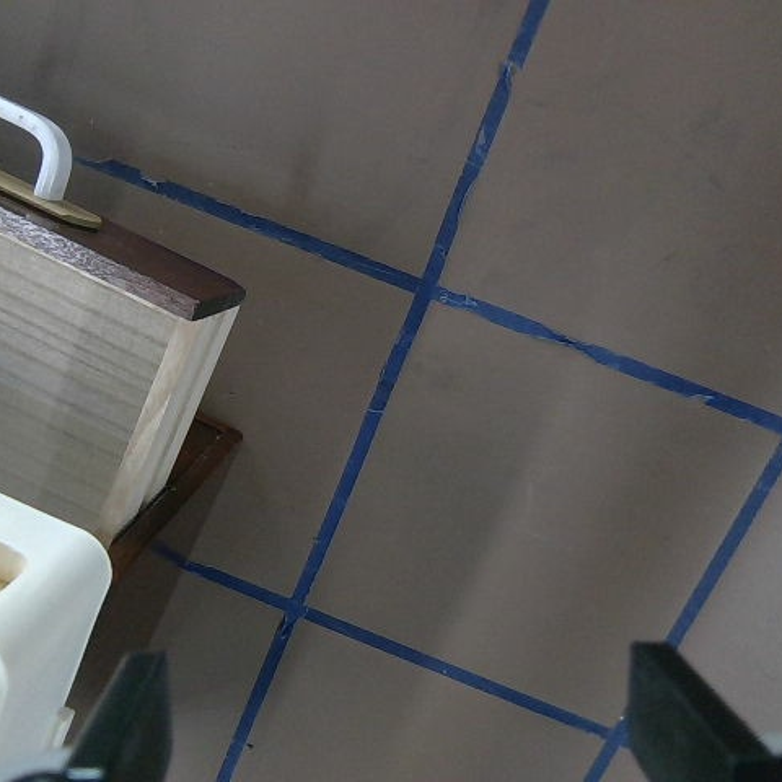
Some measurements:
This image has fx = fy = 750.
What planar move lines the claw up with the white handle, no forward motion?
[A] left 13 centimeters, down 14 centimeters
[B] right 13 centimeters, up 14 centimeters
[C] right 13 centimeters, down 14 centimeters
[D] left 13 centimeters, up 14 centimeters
D
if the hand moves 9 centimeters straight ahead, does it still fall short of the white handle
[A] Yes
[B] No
A
